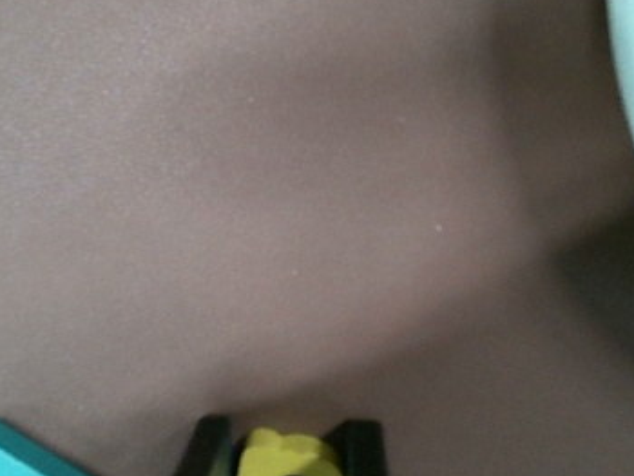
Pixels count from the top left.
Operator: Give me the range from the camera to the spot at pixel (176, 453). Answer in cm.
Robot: 16.1 cm
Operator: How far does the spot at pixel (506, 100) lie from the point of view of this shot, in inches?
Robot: 5.5 in
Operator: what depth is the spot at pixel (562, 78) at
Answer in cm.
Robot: 13.8 cm
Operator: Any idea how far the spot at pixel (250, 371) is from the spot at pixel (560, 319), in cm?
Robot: 6.8 cm
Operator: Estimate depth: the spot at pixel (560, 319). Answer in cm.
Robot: 15.0 cm
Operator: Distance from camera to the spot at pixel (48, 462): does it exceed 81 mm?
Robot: yes
